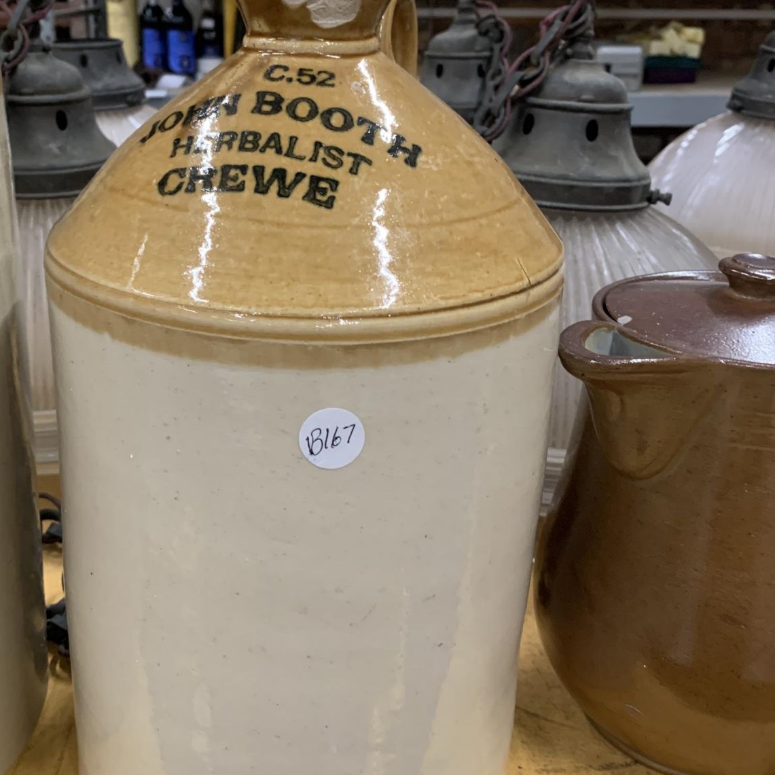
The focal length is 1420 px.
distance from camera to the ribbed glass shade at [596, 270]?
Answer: 0.722m
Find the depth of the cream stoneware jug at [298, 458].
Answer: 0.459m
